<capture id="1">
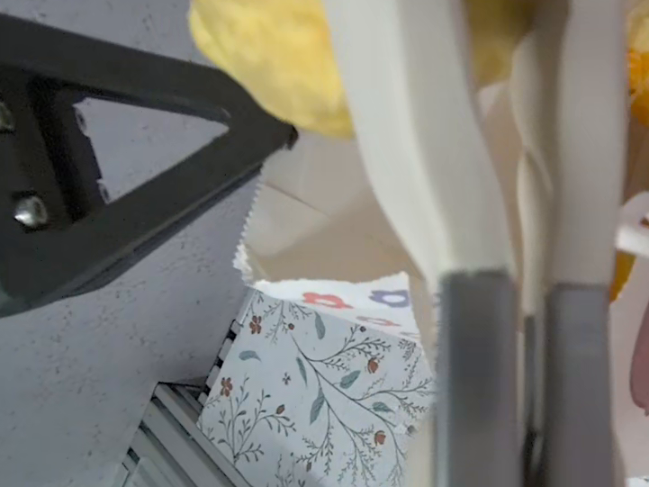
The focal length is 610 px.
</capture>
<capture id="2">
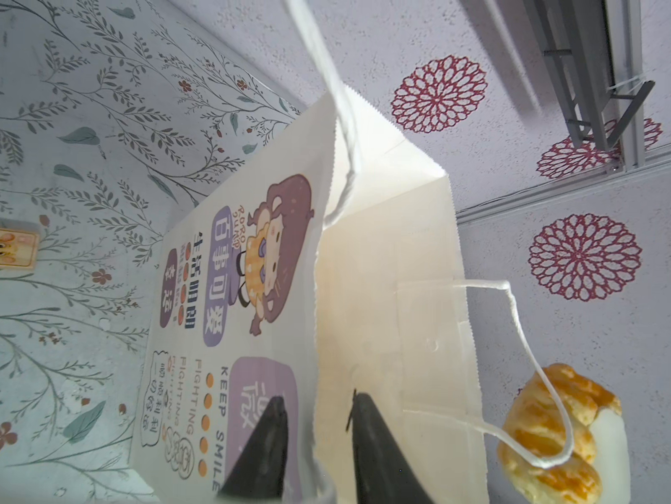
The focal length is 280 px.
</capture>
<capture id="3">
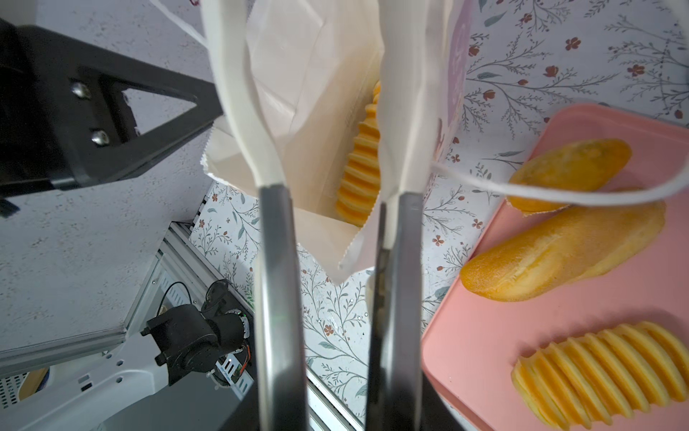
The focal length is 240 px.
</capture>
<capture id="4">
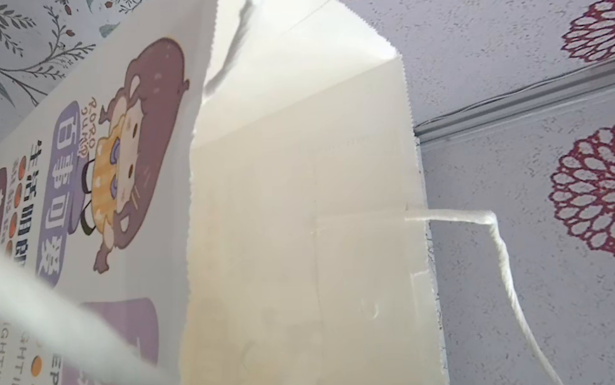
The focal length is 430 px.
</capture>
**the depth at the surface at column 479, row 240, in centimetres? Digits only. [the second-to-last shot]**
31.3

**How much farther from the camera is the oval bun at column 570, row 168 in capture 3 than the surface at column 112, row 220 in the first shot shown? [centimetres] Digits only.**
7.5

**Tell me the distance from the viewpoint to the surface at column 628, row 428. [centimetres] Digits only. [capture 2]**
61.3

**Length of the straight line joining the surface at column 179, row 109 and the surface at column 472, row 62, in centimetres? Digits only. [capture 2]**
46.4

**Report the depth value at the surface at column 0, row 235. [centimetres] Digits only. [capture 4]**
20.2

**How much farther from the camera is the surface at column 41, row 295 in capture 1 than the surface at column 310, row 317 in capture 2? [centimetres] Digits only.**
7.0

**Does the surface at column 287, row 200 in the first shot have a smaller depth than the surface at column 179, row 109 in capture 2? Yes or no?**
yes

